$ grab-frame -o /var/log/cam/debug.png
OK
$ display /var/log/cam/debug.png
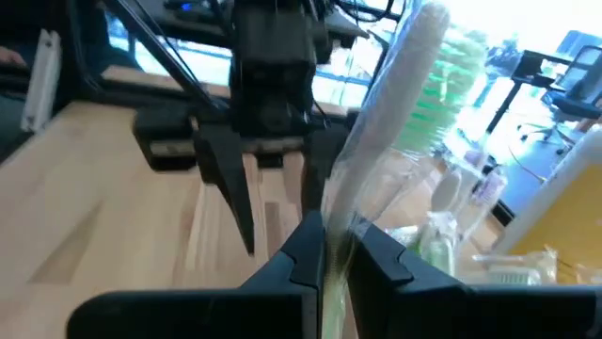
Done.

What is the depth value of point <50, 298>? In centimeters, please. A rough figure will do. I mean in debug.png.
Roughly 25 cm.
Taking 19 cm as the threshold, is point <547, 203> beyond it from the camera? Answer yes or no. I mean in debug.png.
Yes.
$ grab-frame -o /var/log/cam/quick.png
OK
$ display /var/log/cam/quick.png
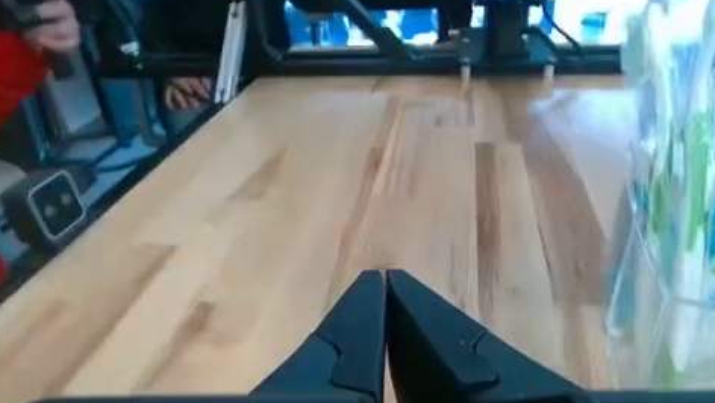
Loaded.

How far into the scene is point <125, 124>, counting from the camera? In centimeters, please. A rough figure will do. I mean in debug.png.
It's about 48 cm away.
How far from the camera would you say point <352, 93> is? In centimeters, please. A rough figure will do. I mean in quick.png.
That's 63 cm.
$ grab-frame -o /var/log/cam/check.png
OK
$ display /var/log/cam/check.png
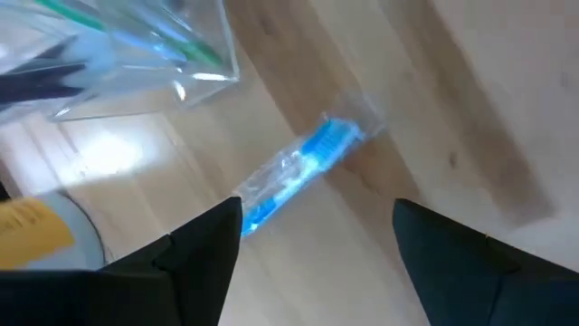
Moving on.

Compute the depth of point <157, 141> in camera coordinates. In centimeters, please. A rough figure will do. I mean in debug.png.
Approximately 20 cm.
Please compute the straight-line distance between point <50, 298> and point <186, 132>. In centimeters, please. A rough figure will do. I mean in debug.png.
Looks like 19 cm.
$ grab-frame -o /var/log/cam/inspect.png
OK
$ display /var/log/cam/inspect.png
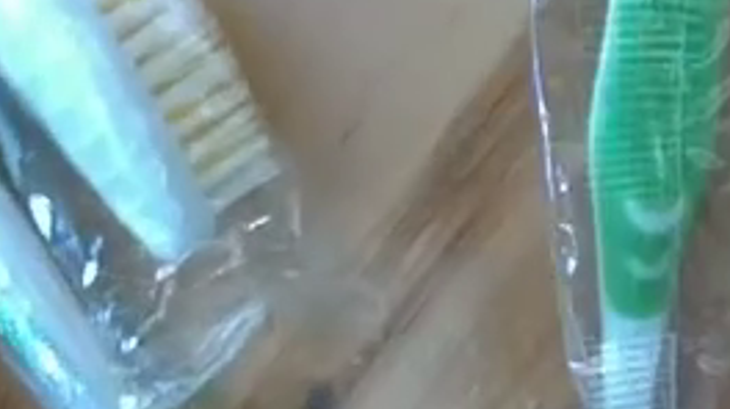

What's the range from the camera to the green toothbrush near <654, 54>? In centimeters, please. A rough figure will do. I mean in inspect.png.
Somewhere near 8 cm.
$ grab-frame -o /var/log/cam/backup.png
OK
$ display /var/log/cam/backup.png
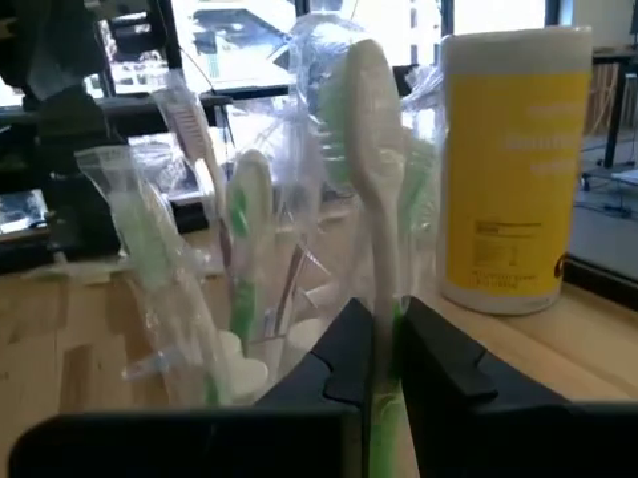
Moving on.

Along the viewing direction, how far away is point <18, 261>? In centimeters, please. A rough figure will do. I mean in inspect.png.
10 cm or so.
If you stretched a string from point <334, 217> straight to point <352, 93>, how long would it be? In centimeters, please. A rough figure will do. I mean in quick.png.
It comes to 29 cm.
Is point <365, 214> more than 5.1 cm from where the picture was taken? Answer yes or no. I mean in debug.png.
Yes.
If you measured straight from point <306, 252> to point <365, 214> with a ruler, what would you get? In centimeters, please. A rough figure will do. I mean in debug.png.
I'd say 2 cm.
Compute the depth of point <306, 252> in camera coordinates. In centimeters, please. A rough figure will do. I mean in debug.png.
The camera is 7 cm from point <306, 252>.
